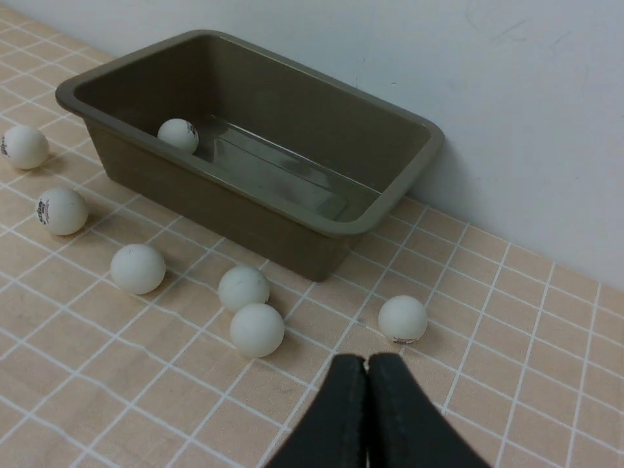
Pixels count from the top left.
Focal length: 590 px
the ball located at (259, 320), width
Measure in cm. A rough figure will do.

4

